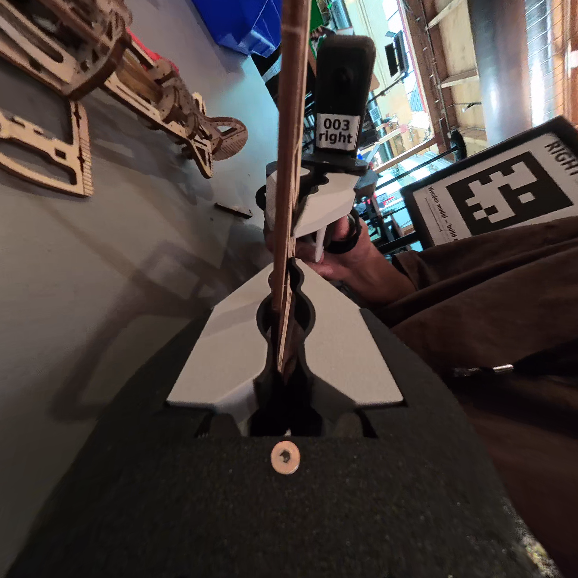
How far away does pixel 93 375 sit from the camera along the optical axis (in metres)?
0.088

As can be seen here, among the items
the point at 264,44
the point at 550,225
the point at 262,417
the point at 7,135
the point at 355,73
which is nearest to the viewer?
the point at 7,135

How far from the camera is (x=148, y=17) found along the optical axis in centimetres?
20.5

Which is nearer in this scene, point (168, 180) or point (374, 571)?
point (374, 571)

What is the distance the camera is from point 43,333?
0.264 ft

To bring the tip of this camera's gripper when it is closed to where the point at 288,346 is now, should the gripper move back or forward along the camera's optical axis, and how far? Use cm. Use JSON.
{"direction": "forward", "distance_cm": 5.9}

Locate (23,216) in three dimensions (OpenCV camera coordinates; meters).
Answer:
(-0.095, -0.026, 0.087)

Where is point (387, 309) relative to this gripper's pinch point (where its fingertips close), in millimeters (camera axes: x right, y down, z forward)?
(146, 45, 206)

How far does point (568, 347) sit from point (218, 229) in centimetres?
32.5

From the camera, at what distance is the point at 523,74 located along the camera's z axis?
2809 mm

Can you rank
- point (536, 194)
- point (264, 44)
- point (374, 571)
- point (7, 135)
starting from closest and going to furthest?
point (374, 571)
point (7, 135)
point (264, 44)
point (536, 194)

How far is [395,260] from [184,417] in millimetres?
422

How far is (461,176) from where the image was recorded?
545 mm

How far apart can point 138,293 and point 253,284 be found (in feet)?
0.179

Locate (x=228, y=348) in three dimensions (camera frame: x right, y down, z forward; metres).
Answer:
(-0.020, 0.019, 0.079)

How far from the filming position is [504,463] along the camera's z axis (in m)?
0.184

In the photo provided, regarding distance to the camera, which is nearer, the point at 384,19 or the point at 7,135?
the point at 7,135

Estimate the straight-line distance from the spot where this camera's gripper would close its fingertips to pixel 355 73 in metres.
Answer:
0.167

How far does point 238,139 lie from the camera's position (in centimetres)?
17.0

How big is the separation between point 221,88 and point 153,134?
0.623 feet

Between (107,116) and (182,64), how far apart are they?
0.500ft

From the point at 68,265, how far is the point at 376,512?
122 mm

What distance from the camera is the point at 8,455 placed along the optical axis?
66 millimetres

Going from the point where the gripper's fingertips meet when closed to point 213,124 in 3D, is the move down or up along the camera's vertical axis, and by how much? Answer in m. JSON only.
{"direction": "up", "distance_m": 0.091}

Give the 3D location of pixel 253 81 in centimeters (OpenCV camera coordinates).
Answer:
(-6.4, -37.6, 44.0)

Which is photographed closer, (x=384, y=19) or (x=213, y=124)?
(x=213, y=124)

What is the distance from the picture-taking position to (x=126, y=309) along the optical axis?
106 mm
